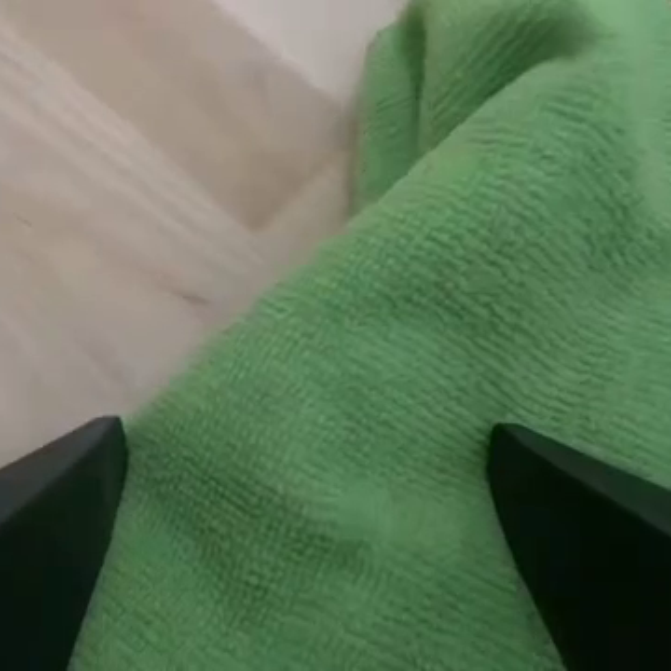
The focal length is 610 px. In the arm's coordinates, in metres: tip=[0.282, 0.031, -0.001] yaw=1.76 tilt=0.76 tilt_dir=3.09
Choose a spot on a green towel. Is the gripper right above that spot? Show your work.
Green towel: at (494, 280)
Where the gripper would land: (312, 441)
Gap right in the image ≈ 0.027 m
Gap up in the image ≈ 0.025 m
Image right, in the arm's axes = (cos(yaw), sin(yaw)) = (cos(1.76), sin(1.76)) = (-0.188, 0.982)
Image up, in the arm's axes = (-sin(yaw), cos(yaw)) = (-0.982, -0.188)
Move = gap right × image right + gap up × image up = 0.027 × (-0.188, 0.982) + 0.025 × (-0.982, -0.188) = (-0.030, 0.022) m
Goal = tip + move = (0.282, 0.031) + (-0.030, 0.022) = (0.252, 0.053) m
Length of the move = √((-0.030)² + 0.022²) = 0.037 m
Lined up (within 0.02 m)? 0.037 ≥ 0.02, so no
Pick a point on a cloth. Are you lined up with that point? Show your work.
Cloth: at (401, 429)
Where the gripper would land: (312, 441)
Gap right in the image ≈ 0.013 m
Gap up in the image ≈ 0.001 m
Image right, in the arm's axes = (cos(yaw), sin(yaw)) = (cos(1.76), sin(1.76)) = (-0.188, 0.982)
Image up, in the arm's axes = (-sin(yaw), cos(yaw)) = (-0.982, -0.188)
Move = gap right × image right + gap up × image up = 0.013 × (-0.188, 0.982) + 0.001 × (-0.982, -0.188) = (-0.003, 0.013) m
Goal = tip + move = (0.282, 0.031) + (-0.003, 0.013) = (0.279, 0.044) m
Length of the move = √((-0.003)² + 0.013²) = 0.013 m
Lined up (within 0.02 m)? 0.013 < 0.02, so yes
